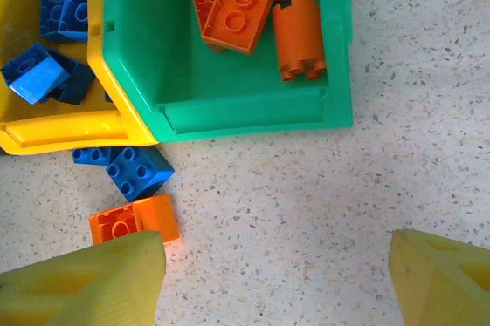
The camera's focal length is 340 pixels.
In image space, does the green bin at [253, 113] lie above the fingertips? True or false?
true
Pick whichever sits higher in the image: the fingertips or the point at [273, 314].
the fingertips
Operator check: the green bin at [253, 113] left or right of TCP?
left
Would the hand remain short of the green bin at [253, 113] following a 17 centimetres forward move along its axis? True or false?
false
